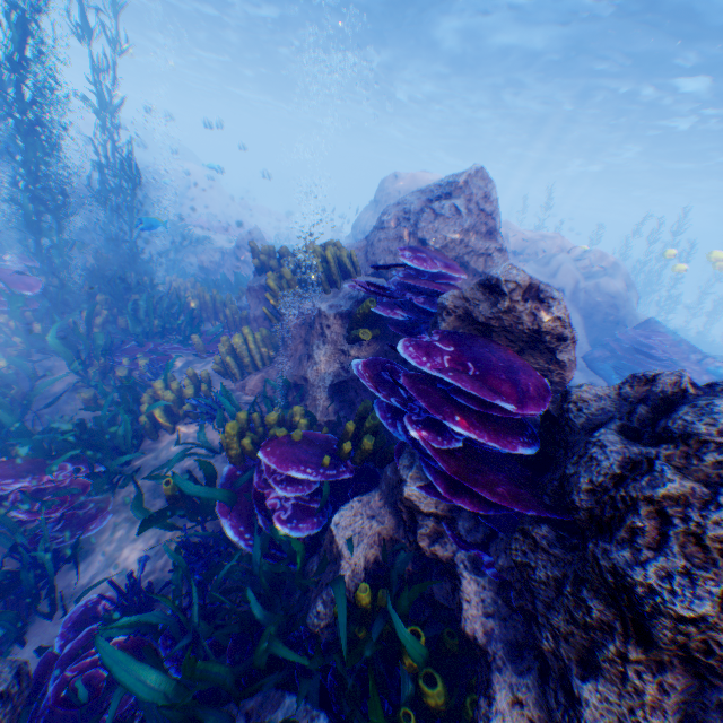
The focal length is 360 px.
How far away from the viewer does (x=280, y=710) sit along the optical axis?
2309 mm

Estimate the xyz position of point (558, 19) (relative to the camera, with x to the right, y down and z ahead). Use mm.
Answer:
(8431, -14615, 15461)

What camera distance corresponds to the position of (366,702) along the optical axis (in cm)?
242

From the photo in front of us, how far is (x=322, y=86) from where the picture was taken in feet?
106

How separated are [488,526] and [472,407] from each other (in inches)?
42.8

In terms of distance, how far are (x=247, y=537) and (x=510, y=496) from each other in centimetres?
254

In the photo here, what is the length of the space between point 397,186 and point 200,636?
51.6 ft

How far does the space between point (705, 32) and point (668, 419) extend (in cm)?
2173

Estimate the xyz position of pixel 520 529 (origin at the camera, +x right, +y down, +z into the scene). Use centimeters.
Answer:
(91, 96, 208)

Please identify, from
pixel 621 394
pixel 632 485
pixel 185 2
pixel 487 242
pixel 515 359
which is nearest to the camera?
pixel 632 485

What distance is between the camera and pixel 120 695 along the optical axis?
2445 mm

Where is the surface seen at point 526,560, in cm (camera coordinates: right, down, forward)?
(91, 109, 198)

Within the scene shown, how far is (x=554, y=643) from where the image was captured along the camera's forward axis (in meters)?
1.81

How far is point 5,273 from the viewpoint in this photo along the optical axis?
6.17 meters

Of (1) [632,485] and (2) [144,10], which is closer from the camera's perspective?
(1) [632,485]

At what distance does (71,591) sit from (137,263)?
9.81 meters

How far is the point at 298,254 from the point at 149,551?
4453mm

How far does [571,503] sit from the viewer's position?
1.78m

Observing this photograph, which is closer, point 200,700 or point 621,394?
point 621,394

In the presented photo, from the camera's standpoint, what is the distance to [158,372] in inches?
247

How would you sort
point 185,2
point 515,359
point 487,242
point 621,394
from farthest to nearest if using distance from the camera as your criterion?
1. point 185,2
2. point 487,242
3. point 515,359
4. point 621,394

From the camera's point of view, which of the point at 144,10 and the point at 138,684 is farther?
the point at 144,10

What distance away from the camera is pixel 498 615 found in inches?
90.5
